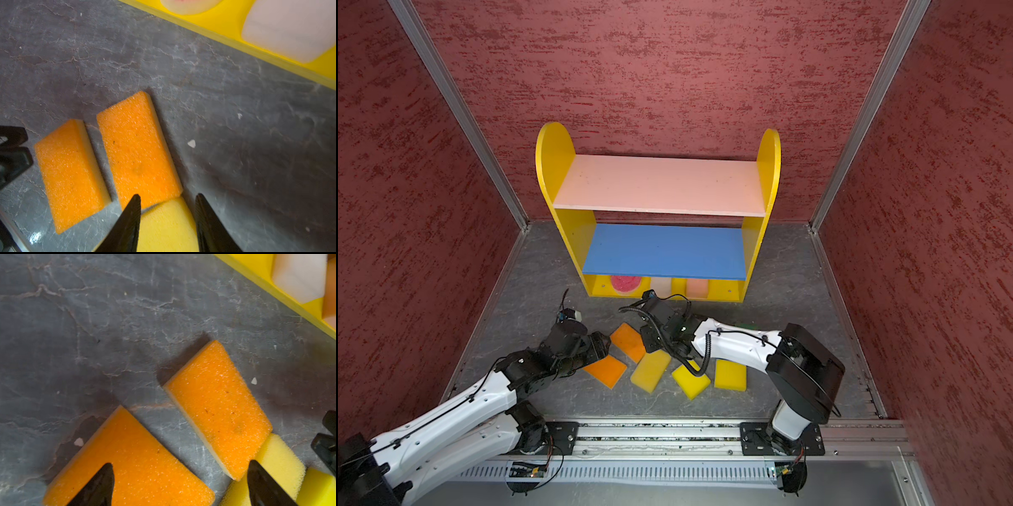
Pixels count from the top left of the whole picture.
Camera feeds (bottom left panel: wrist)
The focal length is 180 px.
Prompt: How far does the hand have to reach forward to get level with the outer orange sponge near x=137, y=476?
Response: roughly 1 inch

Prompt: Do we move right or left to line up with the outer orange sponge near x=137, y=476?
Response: left

